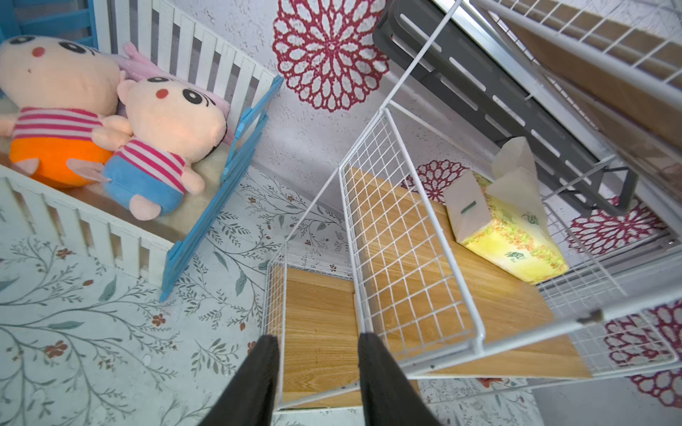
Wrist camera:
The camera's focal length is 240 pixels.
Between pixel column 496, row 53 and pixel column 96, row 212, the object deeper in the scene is pixel column 496, row 53.
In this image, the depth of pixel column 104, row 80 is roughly 29.5 centimeters.
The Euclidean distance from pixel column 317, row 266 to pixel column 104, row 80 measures 40.4 centimeters.
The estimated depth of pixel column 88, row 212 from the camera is 24.5 centimeters.
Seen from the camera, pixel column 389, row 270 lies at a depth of 18.6 centimeters.
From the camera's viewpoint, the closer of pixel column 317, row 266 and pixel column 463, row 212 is pixel column 463, row 212.
